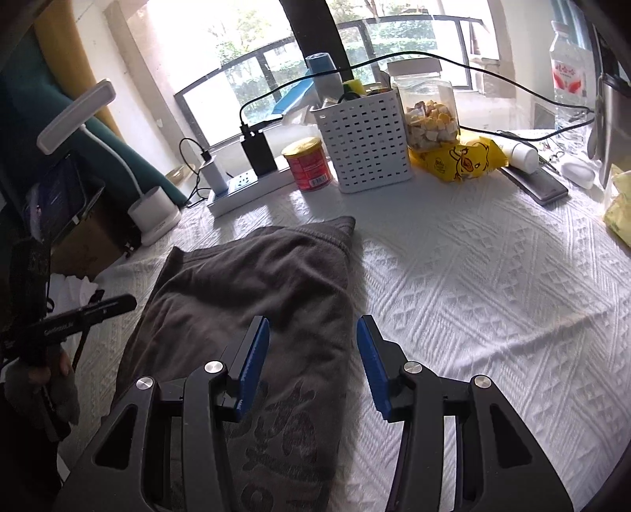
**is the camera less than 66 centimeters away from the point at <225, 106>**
no

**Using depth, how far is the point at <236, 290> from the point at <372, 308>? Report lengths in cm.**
12

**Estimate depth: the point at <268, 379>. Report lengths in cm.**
16

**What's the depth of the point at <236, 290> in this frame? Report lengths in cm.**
22

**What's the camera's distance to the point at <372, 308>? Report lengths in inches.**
7

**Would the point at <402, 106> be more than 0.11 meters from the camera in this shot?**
yes

